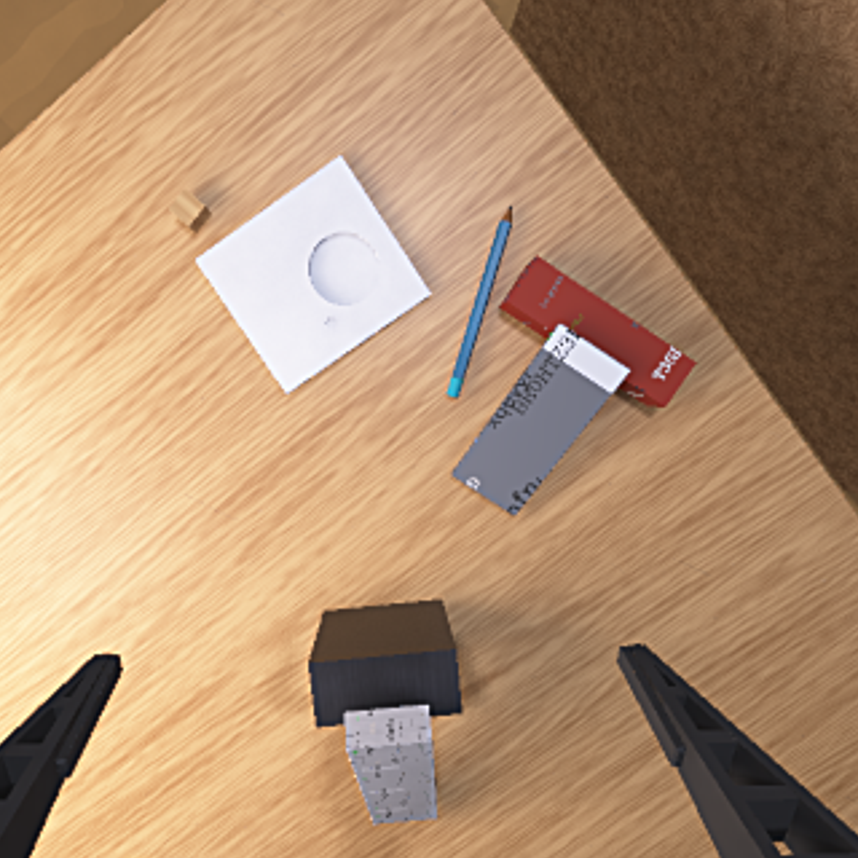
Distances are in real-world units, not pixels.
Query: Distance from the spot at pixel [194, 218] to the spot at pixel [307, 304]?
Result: 101 millimeters
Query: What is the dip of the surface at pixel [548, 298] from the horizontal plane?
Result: 0 deg
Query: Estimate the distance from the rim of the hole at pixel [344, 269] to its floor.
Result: 7 millimeters
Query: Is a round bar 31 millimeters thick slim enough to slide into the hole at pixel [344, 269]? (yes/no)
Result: Yes
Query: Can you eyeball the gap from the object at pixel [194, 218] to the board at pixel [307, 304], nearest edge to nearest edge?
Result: 18 millimeters
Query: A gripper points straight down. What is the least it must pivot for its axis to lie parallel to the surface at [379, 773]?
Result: 48 deg
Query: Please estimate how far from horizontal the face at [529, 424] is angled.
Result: 14 deg
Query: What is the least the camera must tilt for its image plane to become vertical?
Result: 85 deg
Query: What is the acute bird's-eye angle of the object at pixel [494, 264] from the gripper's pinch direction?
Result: 73 deg
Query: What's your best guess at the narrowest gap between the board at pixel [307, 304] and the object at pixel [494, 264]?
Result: 33 millimeters
